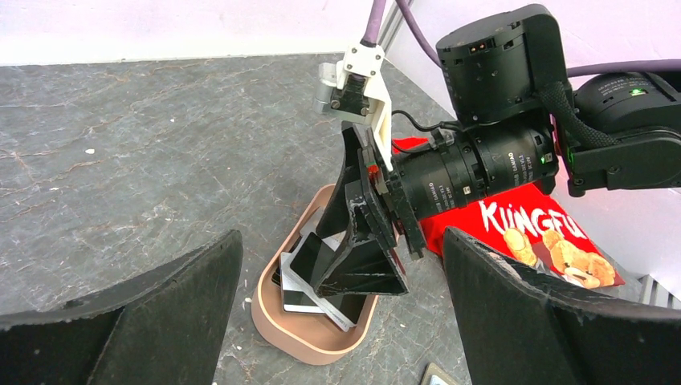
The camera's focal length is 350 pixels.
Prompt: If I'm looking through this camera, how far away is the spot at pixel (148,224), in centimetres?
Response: 32.6cm.

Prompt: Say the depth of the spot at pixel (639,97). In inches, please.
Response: 8.0in.

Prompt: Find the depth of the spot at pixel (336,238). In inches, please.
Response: 14.2in.

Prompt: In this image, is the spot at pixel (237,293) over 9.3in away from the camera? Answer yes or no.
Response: Yes.

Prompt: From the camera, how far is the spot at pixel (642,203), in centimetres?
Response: 60.0cm.

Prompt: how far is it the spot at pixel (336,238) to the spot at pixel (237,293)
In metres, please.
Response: 0.109m.

